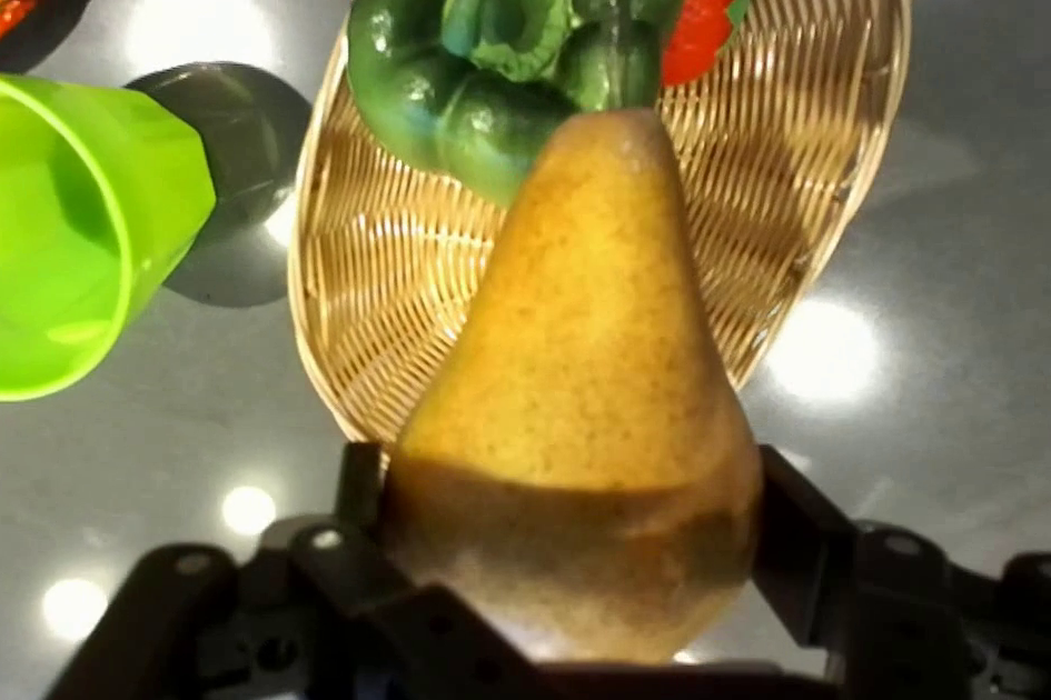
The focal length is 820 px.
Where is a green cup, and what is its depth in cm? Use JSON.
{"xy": [8, 192], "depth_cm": 28.8}
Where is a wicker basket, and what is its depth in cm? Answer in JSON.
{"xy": [780, 126], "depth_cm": 26.8}
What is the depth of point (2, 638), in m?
0.418
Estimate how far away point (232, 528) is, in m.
0.378
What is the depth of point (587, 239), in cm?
13.3
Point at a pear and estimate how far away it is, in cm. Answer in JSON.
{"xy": [572, 498], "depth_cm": 12.7}
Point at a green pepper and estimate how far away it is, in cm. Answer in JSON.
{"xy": [473, 70], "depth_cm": 19.1}
